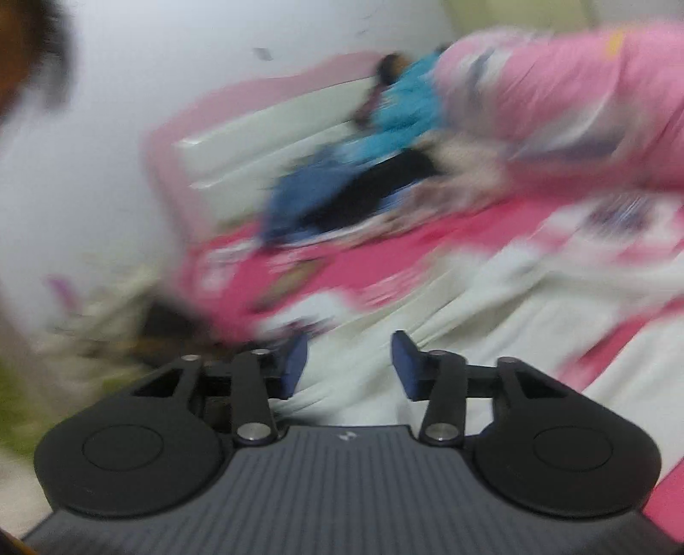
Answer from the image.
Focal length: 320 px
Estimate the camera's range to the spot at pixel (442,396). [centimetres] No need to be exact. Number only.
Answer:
7
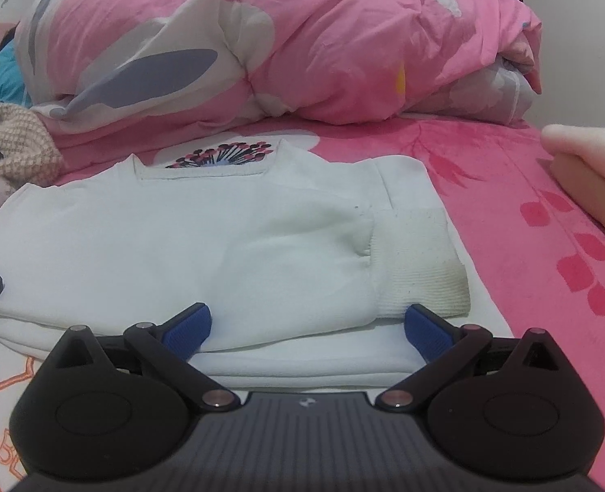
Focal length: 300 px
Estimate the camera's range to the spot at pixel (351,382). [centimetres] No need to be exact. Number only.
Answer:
11
